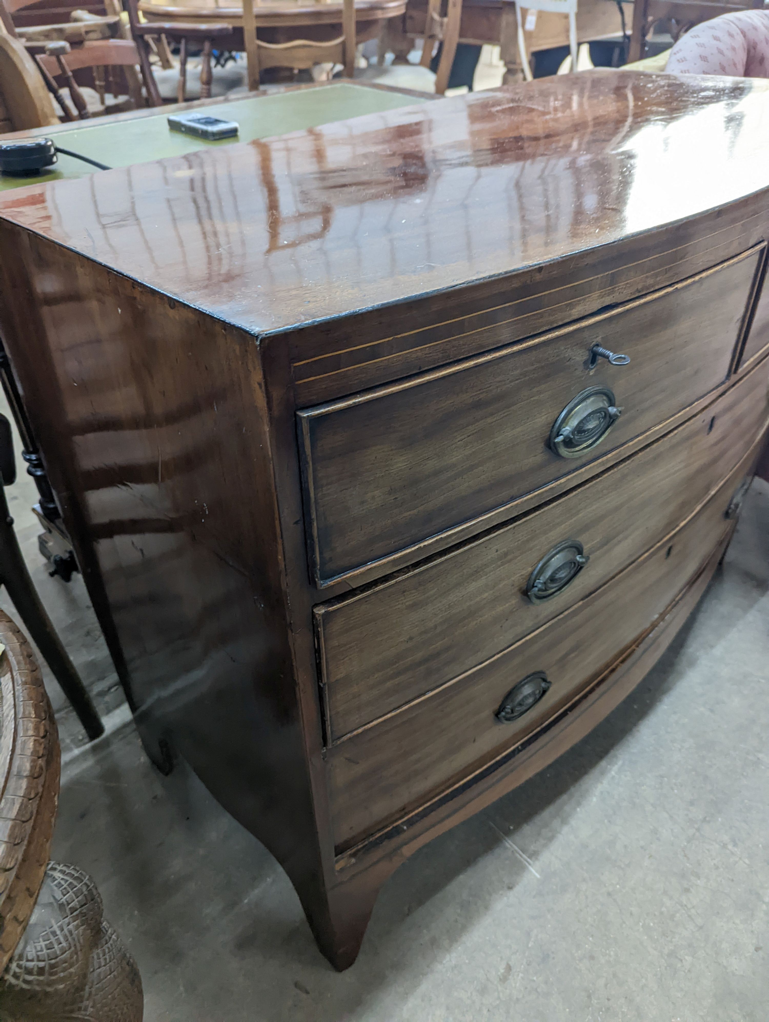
1. How far is the wooden chair seen at (89, 57) from me, looking through this camera? (Unit: cm)
243.8 cm
2. By how much does the camera's distance to the chair leg seen at (147, 72) exceed its distance to the point at (481, 282)? (Unit: cm)
194.8 cm
3. Report the depth value at the brass oval drawer handle seen at (584, 422). (Unit: cm)
97.6 cm
4. The bottom drawer seen at (480, 693) or the top drawer seen at (507, 419): which one is farther away from the camera?
the bottom drawer
5. Which lies at a shorter distance from the camera: the black mobile phone seen at (202, 126) or the point at (411, 530)?
the point at (411, 530)
6. Depth reading at the point at (328, 410)? (Unit: cm)
79.1 cm
